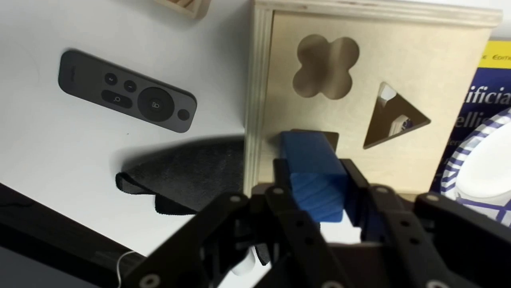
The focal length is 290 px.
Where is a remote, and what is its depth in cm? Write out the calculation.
Location: (85, 75)
Endpoints: (118, 111), (133, 71)
Apparent span = √((133 - 118)² + (111 - 71)²) = 43 px
Actual span ≈ 4.8 cm
Distance = focal length · actual span / apparent span = 290 · 4.8 / 43 = 32.4 cm
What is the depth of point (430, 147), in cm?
21.1
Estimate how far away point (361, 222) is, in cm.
13.3
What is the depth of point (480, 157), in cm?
31.2
